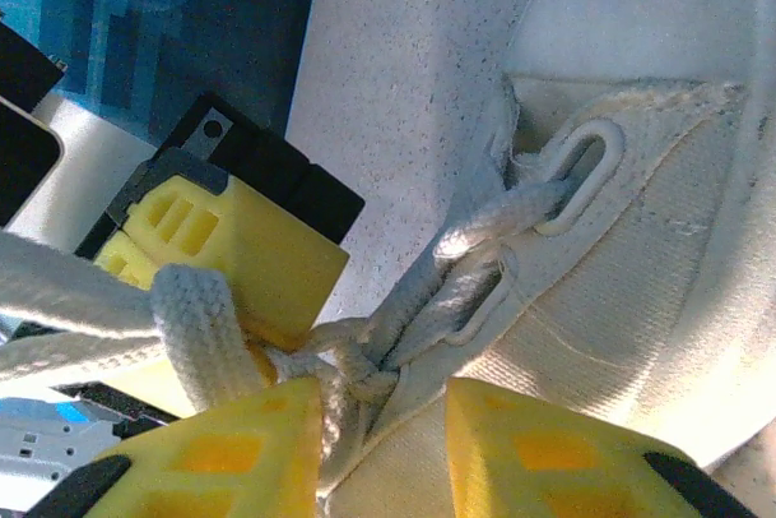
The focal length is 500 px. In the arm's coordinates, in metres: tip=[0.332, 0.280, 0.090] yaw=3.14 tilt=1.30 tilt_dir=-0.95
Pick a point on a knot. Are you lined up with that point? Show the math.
Knot: at (348, 384)
Where the gripper would land if lowered vertically: (382, 402)
Gap right in the picture: about -0.014 m
Gap up in the picture: about 0.005 m
Picture right, in the arm's axes = (cos(yaw), sin(yaw)) = (cos(3.14), sin(3.14)) = (-1.000, 0.002)
Picture up, in the arm's axes = (-sin(yaw), cos(yaw)) = (-0.002, -1.000)
Move = gap right * picture right + gap up * picture up = -0.014 * (-1.000, 0.002) + 0.005 * (-0.002, -1.000) = (0.014, -0.005) m
Goal = tip + move = (0.332, 0.280) + (0.014, -0.005) = (0.346, 0.275) m
Distance to move = sqrt(0.014^2 + (-0.005)^2) = 0.015 m
Lined up (within 0.02 m)? 0.015 < 0.02, so yes
